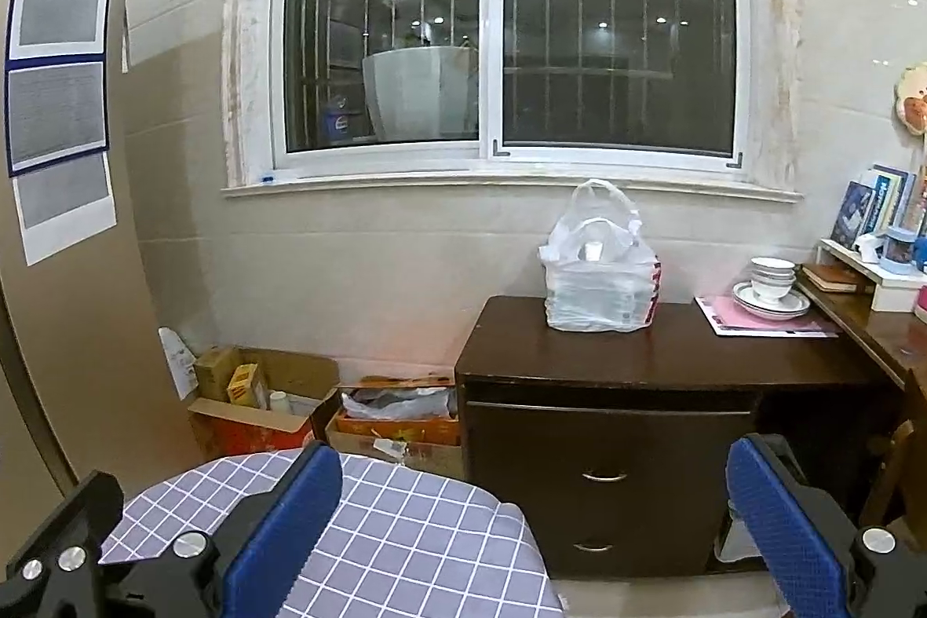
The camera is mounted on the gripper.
With the gripper opened to 0.1 meters, will the white plastic bag @ [600, 261] fit between the fingers?
=> no
Quick one: depth of the white plastic bag @ [600, 261]? Answer in metres. Leave out the unit.
=> 0.975
